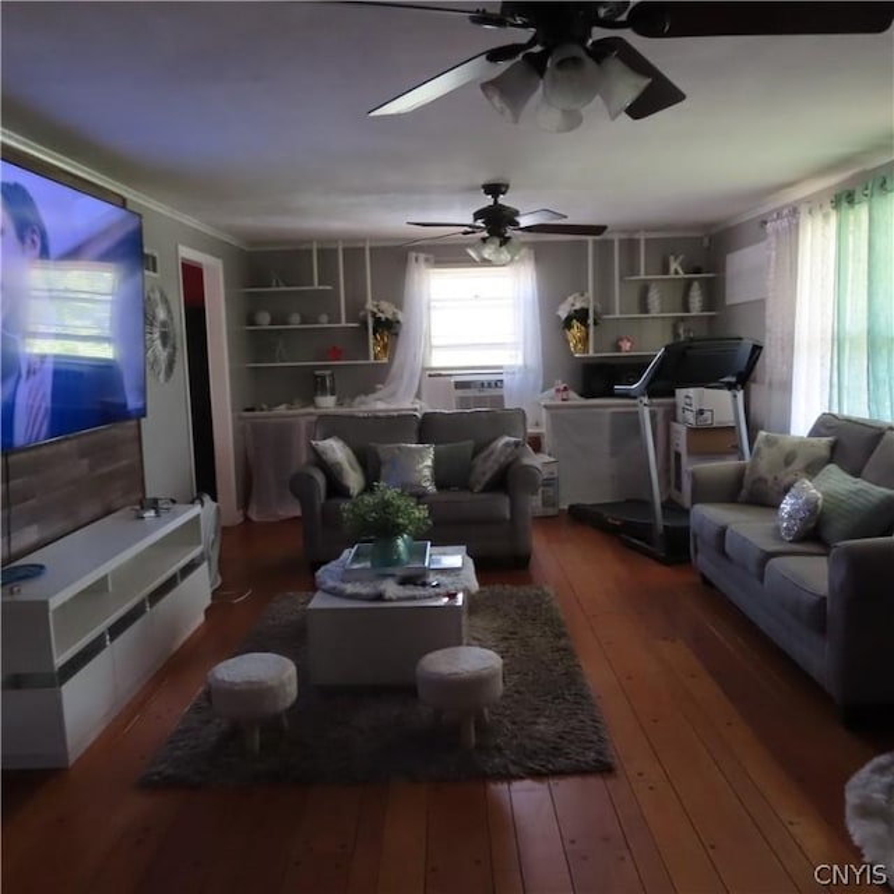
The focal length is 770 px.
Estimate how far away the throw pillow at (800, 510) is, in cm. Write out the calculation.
Edges: (809, 479), (788, 542)
Real size ≈ 30.1 cm
Size in pixels = √((809 - 788)² + (542 - 479)²) = 66 px
Distance = focal length · real size / size in pixels = 770 · 30.1 / 66 = 351.2 cm
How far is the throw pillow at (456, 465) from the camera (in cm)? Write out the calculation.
Edges: (454, 442), (454, 490)
Real size ≈ 32.1 cm
Size in pixels = 490 - 442 = 48 px
Distance = focal length · real size / size in pixels = 770 · 32.1 / 48 = 514.9 cm
